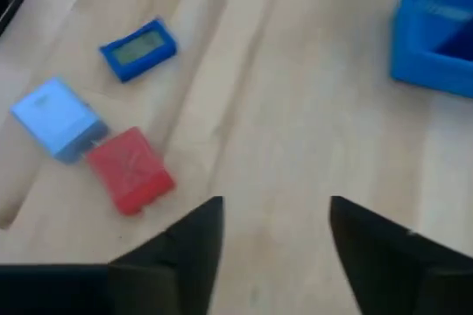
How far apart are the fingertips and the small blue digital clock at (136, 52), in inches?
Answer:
8.9 in
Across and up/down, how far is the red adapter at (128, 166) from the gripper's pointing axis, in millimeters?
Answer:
left 105 mm / down 26 mm
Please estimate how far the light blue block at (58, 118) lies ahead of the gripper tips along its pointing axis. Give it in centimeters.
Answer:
12.2 cm
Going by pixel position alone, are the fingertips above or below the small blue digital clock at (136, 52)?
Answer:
below
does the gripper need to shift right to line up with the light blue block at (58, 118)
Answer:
no
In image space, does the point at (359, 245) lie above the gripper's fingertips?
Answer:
no
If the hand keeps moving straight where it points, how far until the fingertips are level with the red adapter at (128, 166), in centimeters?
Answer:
10.6 cm
